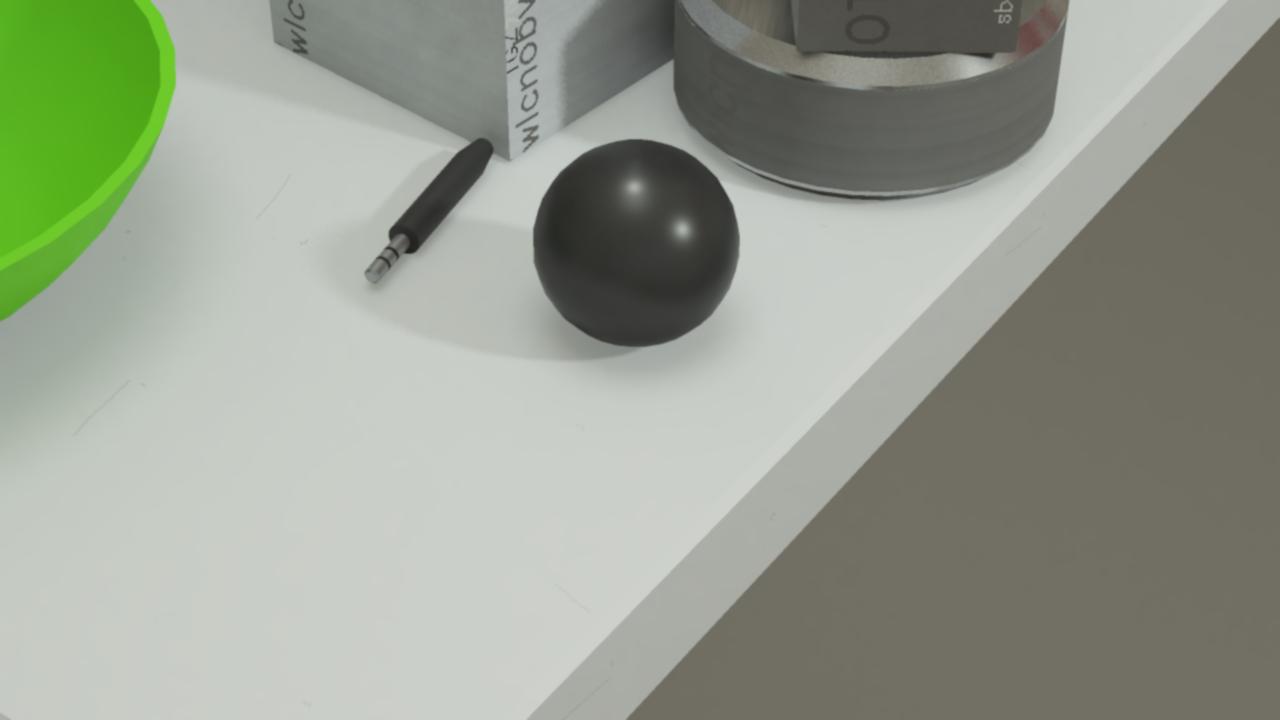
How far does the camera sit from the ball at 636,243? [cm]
About 42.1 cm.
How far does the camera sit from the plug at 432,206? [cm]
About 47.3 cm.
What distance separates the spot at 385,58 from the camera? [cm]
About 50.8 cm.
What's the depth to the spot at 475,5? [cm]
About 47.8 cm.
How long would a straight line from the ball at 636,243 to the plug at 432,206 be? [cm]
About 6.8 cm.
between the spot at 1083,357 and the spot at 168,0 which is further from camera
The spot at 1083,357.
